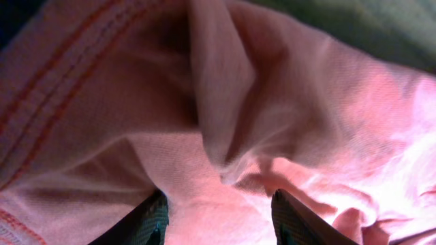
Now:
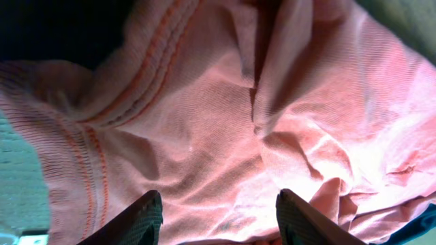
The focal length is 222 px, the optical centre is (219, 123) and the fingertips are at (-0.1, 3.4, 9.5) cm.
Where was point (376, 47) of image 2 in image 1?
[349, 75]
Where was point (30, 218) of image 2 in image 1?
out of view
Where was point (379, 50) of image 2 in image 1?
[354, 77]
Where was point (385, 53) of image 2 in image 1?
[364, 80]
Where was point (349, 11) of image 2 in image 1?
[295, 42]
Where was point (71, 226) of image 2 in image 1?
out of view
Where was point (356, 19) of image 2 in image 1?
[314, 47]
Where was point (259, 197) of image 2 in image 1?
[261, 239]
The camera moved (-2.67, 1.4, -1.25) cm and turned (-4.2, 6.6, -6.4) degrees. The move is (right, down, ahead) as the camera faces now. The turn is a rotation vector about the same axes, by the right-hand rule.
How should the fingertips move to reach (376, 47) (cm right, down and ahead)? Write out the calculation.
In image 1: (349, 75)
Lens distortion: small
Corrected for the turn = (349, 75) rotated by (4.2, -6.6, 6.4) degrees = (324, 74)
Parallax in x = 324 - 376 = -52 px
Pixels from centre = 324 - 219 = 105 px
Depth = (focal length * move right - pixels from centre * move ahead) / parallax = (222 * (-2.67) - 105 * (-1.25)) / (-52) = (-592.74 - (-131.25)) / (-52) = -461.49 / (-52) = 8.9 cm
Right of the camera = (x - centre x) * depth / focal length = (376 - 219) * 8.9 / 222 = 6.3 cm
Down from the camera = (y - centre y) * depth / focal length = (47 - 123) * 8.9 / 222 = -3.0 cm
From the fingertips = (right, down, depth) - fingertips = (6.3, -3.0, 8.9) - (-0.1, 3.4, 9.5) = (6.4, -6.4, -0.6) cm
Between the fingers? no
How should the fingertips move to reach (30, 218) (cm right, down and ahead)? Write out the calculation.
In image 1: out of view, so can't triangulate
Depth ~ 9.6 cm
Right of the camera ~ -8.3 cm
Down from the camera ~ 4.2 cm
From the fingertips = (right, down, depth) - fingertips = (-8.3, 4.2, 9.6) - (-0.1, 3.4, 9.5) = (-8.2, 0.8, 0.1) cm
Between the fingers? no
